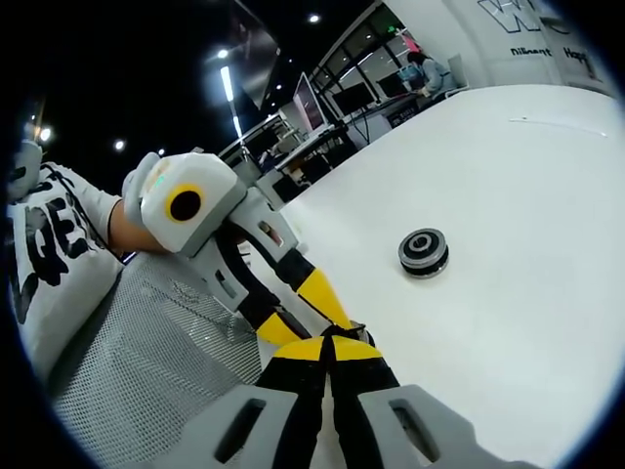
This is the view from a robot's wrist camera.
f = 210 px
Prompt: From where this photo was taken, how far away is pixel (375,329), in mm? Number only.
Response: 141

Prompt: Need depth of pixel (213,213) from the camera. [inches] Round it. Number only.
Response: 5

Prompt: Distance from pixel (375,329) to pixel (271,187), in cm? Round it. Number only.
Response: 331

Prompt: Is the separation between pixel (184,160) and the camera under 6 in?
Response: Yes

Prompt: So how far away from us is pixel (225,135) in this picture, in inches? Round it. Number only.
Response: 147

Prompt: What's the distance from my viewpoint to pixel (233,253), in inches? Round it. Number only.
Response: 6

